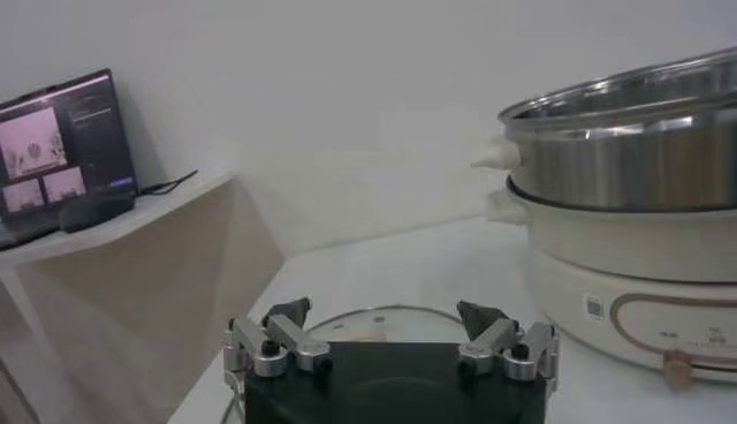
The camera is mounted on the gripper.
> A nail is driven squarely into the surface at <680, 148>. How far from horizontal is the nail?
around 4 deg
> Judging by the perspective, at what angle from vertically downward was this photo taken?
around 72 deg
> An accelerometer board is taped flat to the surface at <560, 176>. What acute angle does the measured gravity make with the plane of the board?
around 1 deg
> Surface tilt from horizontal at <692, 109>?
around 88 deg
